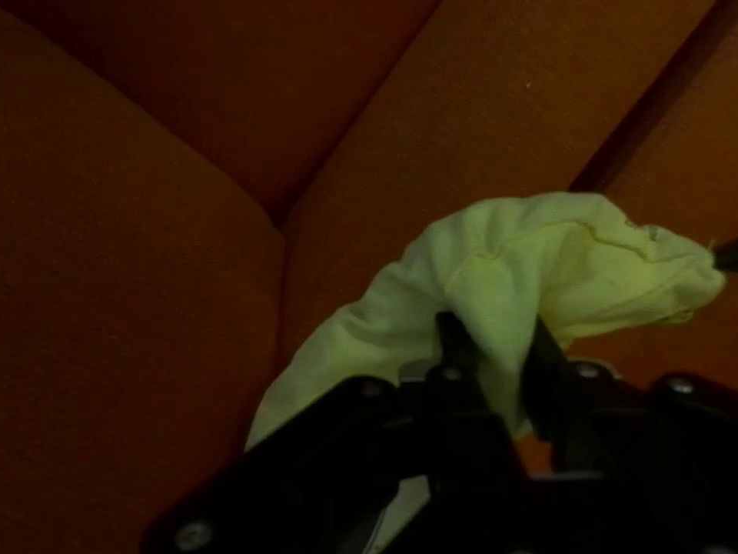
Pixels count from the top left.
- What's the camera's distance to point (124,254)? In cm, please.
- It's roughly 22.4 cm from the lens.
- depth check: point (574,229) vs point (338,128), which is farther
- I'd go with point (338,128).
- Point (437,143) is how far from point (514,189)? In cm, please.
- They're about 4.5 cm apart.
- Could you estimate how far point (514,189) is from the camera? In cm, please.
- Close to 27.6 cm.
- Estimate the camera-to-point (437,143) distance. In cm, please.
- About 27.4 cm from the camera.
